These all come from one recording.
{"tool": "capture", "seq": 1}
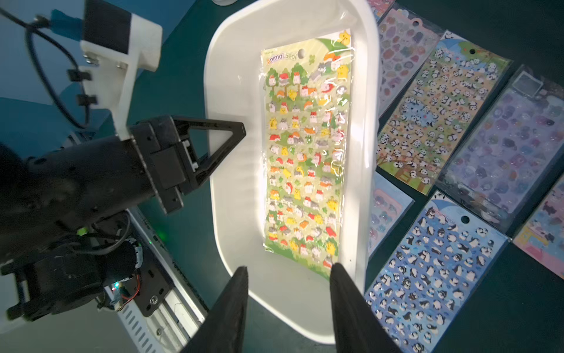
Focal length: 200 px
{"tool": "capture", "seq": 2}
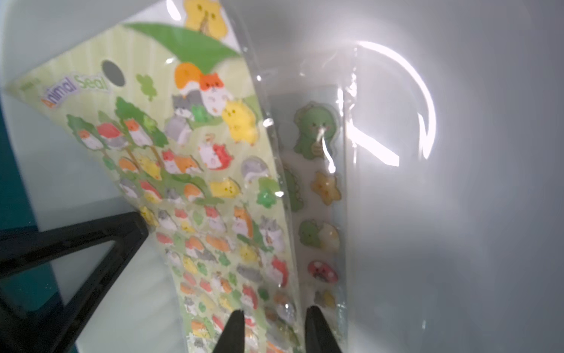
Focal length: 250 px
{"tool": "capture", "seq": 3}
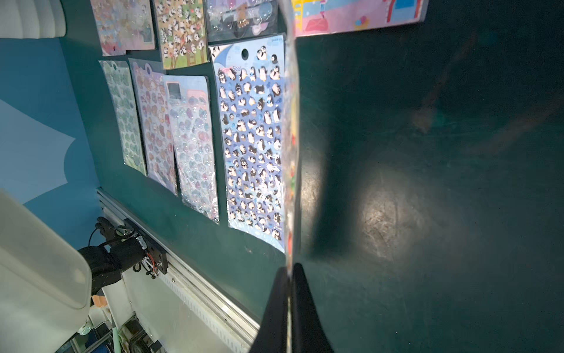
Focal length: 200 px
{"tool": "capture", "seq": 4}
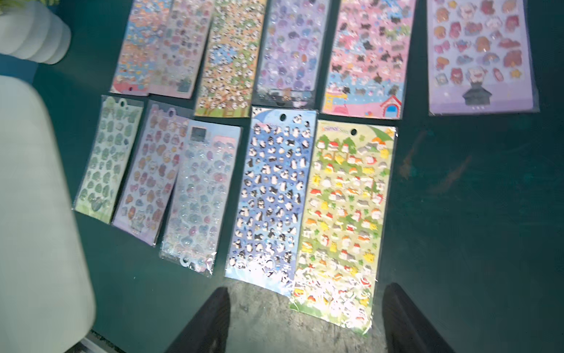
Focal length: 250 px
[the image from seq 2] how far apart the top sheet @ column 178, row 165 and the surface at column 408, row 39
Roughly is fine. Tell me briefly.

My estimate is 79 millimeters.

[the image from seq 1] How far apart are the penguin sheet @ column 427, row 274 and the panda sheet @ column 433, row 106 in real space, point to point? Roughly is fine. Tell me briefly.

I'd say 229 millimeters.

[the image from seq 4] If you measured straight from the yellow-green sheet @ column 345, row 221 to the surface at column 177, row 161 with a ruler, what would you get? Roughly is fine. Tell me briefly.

Best guess: 274 millimeters.

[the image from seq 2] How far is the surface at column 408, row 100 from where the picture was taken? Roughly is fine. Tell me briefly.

Depth: 69 millimeters.

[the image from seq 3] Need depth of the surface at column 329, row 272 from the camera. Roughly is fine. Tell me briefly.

About 216 millimeters from the camera.

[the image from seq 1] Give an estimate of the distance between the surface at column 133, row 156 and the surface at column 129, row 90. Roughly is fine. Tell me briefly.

That's roughly 46 millimeters.

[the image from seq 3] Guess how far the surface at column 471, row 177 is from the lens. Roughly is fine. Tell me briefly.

Somewhere near 131 millimeters.

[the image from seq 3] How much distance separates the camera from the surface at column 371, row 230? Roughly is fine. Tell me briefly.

Roughly 177 millimeters from the viewpoint.

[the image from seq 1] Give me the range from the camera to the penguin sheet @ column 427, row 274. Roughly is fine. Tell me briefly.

273 millimeters, roughly.

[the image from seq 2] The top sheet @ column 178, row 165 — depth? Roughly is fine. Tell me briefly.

Depth: 92 millimeters.

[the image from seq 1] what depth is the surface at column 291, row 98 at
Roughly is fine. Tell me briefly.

208 millimeters from the camera.

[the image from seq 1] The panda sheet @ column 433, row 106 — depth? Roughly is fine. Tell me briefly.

Approximately 302 millimeters.

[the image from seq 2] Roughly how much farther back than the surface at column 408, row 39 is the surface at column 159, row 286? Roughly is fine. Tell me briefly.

Depth difference is 77 millimeters.

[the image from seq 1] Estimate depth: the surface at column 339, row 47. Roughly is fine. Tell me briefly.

That's 176 millimeters.

